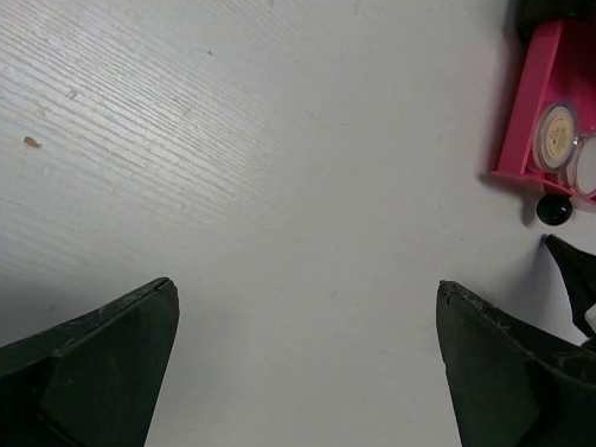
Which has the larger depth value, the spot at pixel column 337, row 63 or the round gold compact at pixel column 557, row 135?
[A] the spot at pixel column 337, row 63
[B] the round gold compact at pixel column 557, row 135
[B]
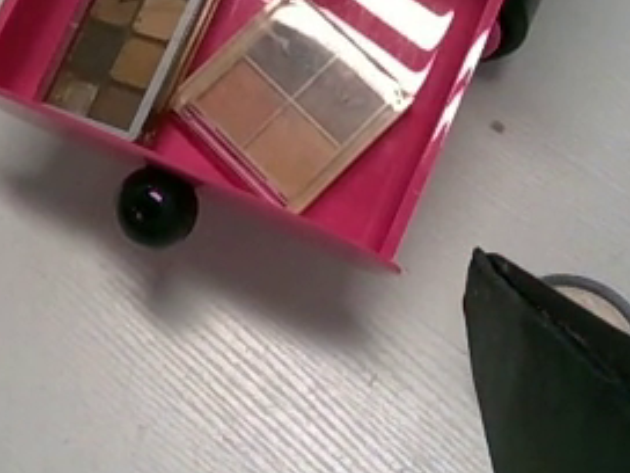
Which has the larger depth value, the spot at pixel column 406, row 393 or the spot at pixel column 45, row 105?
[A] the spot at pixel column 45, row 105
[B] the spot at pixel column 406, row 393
[B]
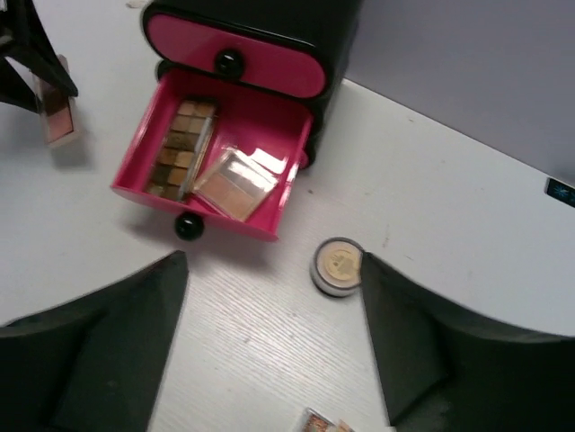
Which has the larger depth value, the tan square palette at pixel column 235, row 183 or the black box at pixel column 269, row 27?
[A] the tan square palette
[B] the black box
[A]
